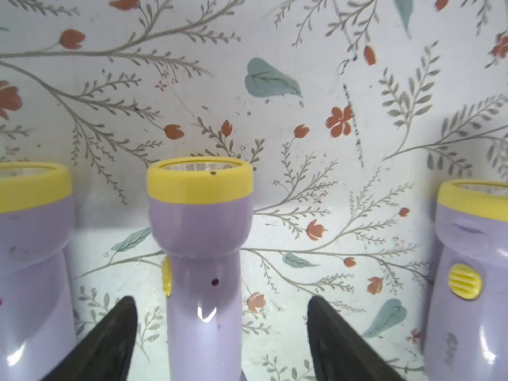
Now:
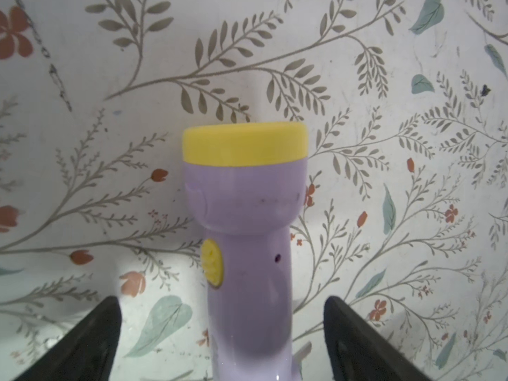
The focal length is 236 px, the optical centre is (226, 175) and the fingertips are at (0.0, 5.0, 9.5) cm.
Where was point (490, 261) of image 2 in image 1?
out of view
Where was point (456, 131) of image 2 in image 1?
out of view
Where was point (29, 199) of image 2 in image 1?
[331, 221]
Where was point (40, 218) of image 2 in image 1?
[334, 234]
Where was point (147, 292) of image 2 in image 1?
[381, 293]
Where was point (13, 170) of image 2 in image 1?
[326, 203]
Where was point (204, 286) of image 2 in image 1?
[418, 296]
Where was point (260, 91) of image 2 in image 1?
[482, 153]
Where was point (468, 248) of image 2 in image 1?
out of view
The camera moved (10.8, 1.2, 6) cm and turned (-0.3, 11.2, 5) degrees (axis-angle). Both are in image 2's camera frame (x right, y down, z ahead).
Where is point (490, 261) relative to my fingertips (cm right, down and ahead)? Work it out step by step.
Match in image 1: out of view, so can't triangulate
Depth ≈ 19.2 cm
Right of the camera ≈ 21.7 cm
Down from the camera ≈ 6.6 cm
From the fingertips = (right, down, depth) − fingertips = (21.7, 6.6, 19.2) − (0.0, 5.0, 9.5) = (21.7, 1.6, 9.7) cm
Between the fingers? no
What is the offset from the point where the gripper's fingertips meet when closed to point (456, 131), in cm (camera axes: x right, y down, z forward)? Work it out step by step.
Match in image 1: out of view, so can't triangulate
Depth ≈ 16.0 cm
Right of the camera ≈ 15.7 cm
Down from the camera ≈ -2.8 cm
From the fingertips = (right, down, depth) − fingertips = (15.7, -2.8, 16.0) − (0.0, 5.0, 9.5) = (15.7, -7.8, 6.5) cm
Between the fingers? no
